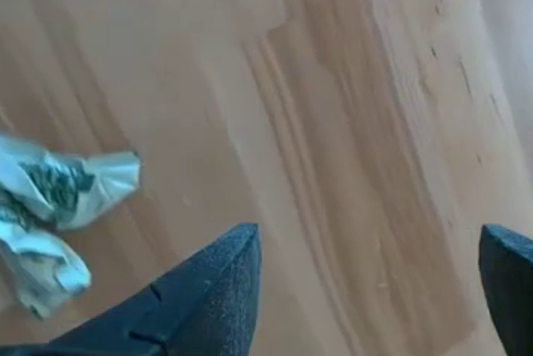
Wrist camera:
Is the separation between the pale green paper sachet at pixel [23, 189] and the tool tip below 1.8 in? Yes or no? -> No.
